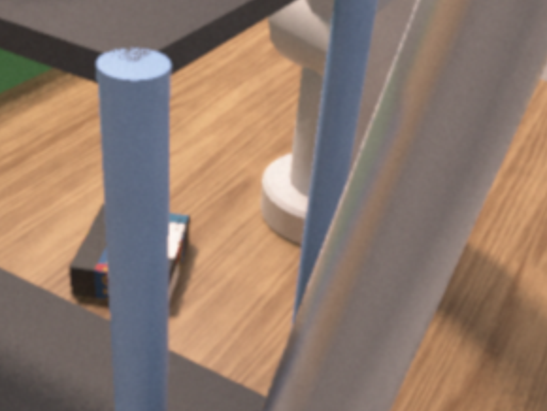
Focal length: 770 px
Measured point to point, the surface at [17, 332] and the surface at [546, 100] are 68.3 cm apart.
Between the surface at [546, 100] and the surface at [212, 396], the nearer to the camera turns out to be the surface at [212, 396].
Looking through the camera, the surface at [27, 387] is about 50.2 cm away.
